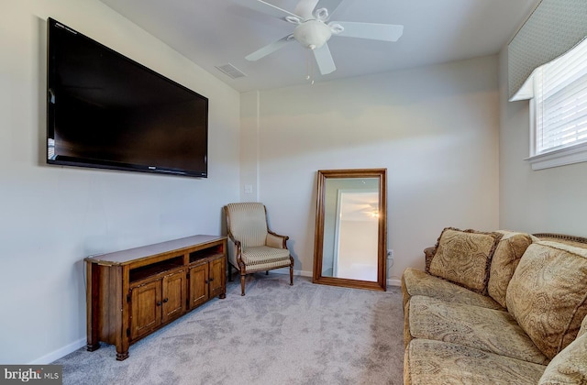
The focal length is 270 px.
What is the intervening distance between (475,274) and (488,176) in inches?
60.4

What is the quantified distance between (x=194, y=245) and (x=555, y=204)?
9.71 ft

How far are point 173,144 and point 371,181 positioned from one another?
236 cm

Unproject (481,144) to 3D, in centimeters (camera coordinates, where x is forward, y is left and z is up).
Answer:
(302, -213, 55)

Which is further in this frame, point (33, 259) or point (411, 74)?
point (411, 74)

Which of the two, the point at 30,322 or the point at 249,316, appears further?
the point at 249,316

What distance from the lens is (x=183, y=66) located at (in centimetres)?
296

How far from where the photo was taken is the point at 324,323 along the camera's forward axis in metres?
2.36

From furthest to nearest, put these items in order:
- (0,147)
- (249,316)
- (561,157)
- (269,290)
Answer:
(269,290), (249,316), (561,157), (0,147)

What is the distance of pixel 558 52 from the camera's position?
1.72 metres

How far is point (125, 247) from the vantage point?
90.4 inches

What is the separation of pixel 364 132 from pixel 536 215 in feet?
6.35

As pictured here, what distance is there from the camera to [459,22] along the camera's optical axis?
7.72ft

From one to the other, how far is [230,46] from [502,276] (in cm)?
307

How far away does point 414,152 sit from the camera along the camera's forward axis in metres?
3.27

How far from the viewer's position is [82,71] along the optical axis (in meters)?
1.89

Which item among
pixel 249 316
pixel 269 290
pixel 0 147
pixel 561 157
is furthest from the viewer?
pixel 269 290

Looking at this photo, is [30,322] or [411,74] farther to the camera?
[411,74]

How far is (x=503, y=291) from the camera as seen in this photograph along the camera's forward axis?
174 cm

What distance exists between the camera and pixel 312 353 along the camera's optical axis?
6.28 ft

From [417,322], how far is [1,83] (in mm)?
2823

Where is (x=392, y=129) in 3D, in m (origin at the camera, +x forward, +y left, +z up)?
(3.36, -1.25, 0.79)

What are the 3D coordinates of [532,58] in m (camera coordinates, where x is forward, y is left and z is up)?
(2.05, -1.84, 1.03)
